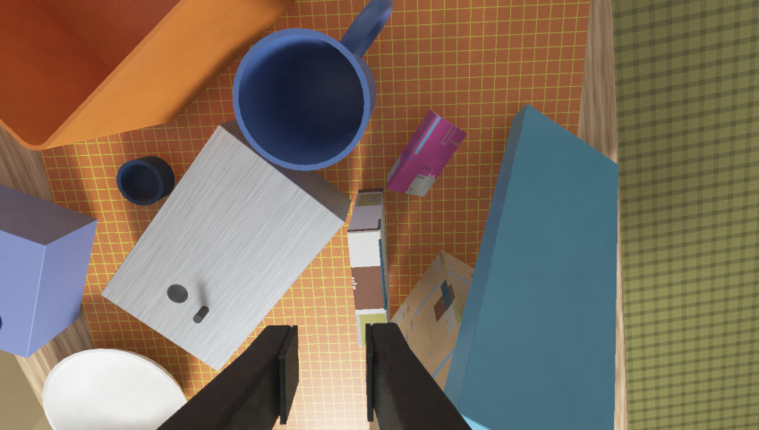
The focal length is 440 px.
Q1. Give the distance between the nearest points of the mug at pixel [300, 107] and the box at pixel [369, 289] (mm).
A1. 42

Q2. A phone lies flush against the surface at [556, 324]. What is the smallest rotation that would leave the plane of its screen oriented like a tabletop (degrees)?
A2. 53

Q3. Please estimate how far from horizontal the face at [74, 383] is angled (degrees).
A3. 39

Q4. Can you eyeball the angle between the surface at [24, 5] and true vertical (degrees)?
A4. 0

